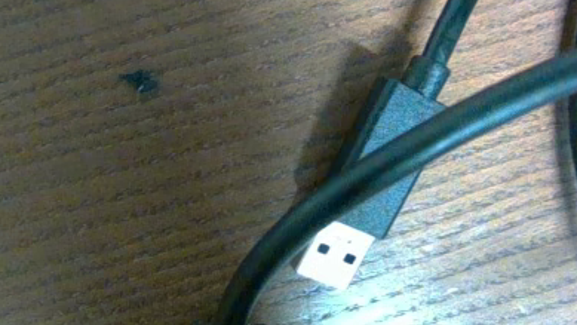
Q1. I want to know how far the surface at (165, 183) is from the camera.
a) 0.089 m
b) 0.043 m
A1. a

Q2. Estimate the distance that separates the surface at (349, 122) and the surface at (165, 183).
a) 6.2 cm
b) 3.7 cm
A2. b

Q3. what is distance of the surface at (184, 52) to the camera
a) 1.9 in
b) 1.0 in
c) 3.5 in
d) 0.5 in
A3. c

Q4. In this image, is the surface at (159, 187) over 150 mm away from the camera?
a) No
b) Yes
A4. a

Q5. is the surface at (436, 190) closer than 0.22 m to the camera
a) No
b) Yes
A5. b

